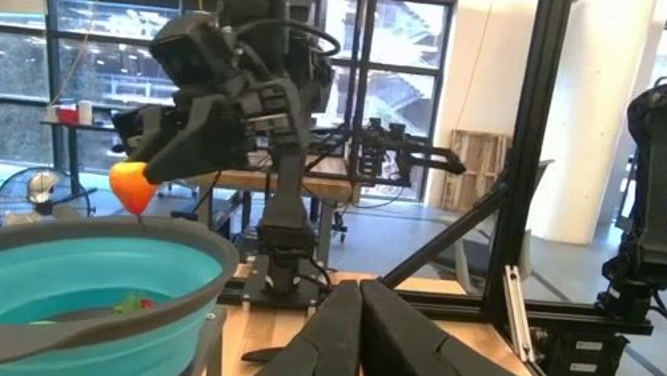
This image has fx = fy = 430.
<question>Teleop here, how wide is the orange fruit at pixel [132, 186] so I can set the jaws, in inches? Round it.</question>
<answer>That'd be about 1 inch.</answer>
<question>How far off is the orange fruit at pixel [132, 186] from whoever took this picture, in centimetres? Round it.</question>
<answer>29 centimetres, roughly.</answer>
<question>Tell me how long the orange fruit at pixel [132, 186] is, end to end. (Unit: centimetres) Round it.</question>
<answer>Somewhere around 4 centimetres.</answer>
